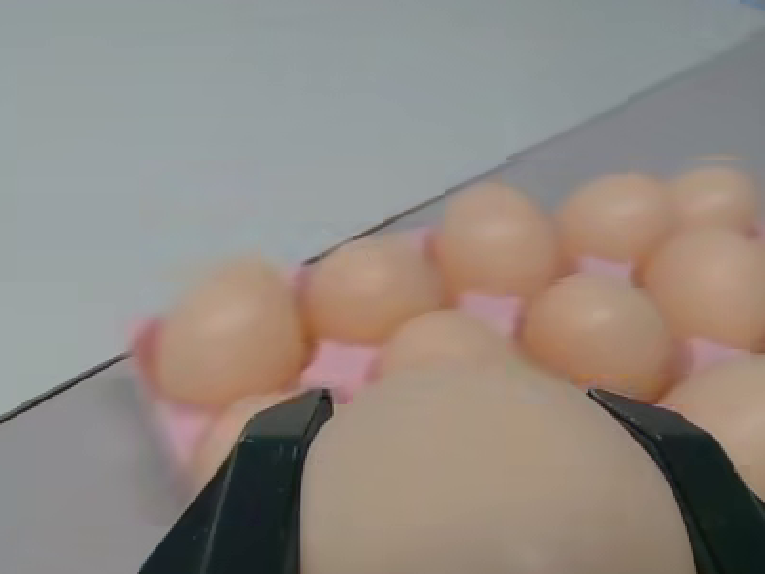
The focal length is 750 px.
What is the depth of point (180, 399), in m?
0.18
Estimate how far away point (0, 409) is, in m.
0.21
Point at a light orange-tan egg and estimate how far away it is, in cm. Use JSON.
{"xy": [233, 340], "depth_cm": 18.3}
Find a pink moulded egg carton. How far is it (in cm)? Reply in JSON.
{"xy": [338, 365], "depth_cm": 18.9}
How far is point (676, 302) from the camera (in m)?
0.22
